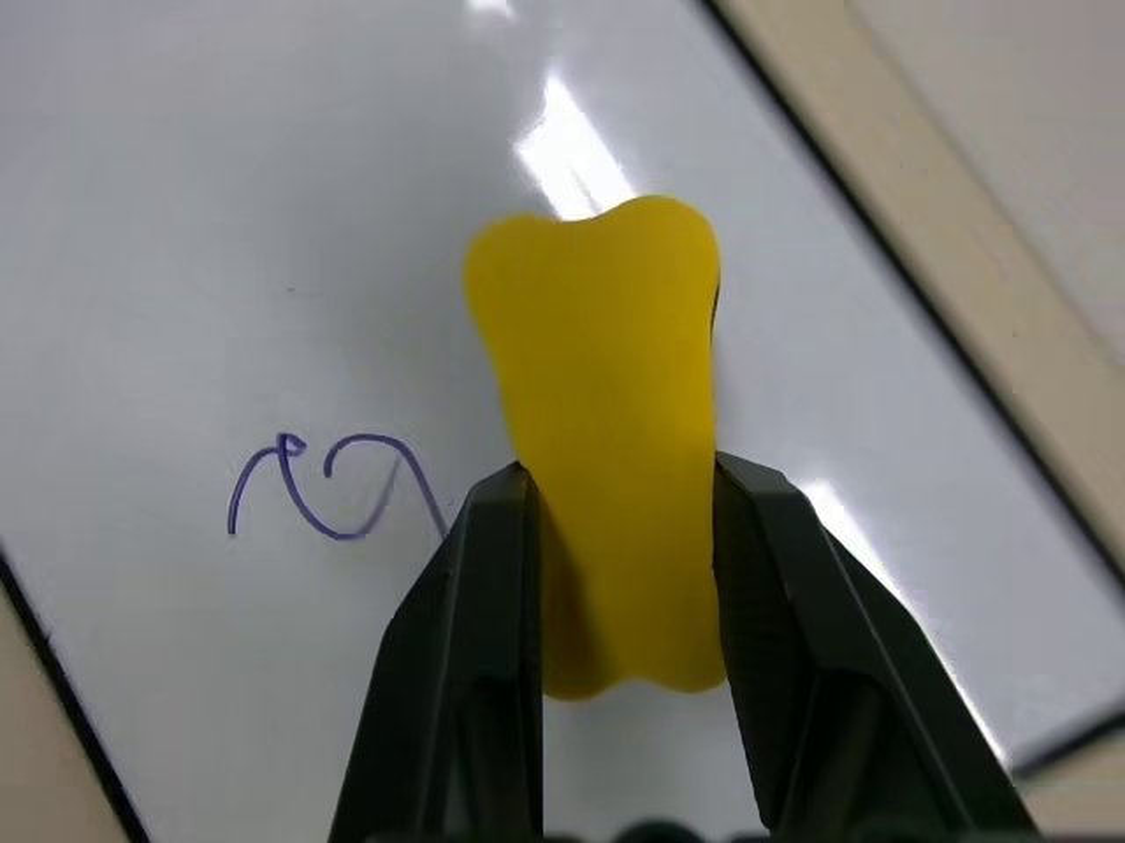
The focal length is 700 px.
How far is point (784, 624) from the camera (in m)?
0.067
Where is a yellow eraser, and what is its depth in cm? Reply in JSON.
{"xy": [598, 353], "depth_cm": 8.9}
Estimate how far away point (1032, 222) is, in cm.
13.0
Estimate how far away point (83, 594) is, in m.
0.151
